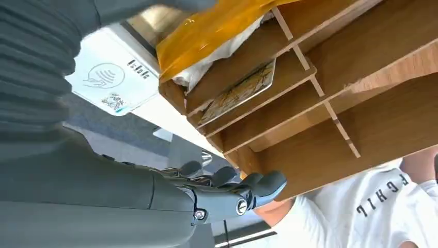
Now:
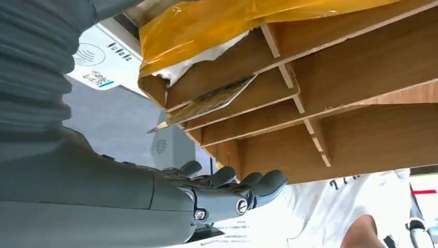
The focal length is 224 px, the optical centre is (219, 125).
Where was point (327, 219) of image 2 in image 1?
out of view
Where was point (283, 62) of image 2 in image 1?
[297, 42]
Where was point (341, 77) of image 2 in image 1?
[352, 56]
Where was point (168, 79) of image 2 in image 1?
[186, 86]
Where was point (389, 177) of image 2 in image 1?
[420, 197]
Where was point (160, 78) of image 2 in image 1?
[179, 85]
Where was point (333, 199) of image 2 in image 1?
[366, 227]
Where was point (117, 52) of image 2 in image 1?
[136, 70]
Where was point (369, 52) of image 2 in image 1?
[372, 30]
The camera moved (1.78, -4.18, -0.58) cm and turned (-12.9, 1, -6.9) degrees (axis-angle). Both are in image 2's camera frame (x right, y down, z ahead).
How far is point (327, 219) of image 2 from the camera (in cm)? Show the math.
Match in image 1: out of view, so can't triangulate
Depth by eye ≈ 67.9 cm
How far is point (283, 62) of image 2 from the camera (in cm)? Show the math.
Match in image 1: (297, 42)
Lens distortion: small
Without the rotation = (297, 42) rotated by (12.9, -1, 6.9) degrees = (315, -9)
Shift in y = -9 − 62 = -71 px
Pixels from centre = -9 − 125 = -134 px
Depth = (focal length × move down − pixels from centre × move ahead) / shift = (224 × (-4.18) − (-134) × (-0.58)) / (-71) = (-936.32 − 77.72) / (-71) = -1014.04 / (-71) = 14.3 cm
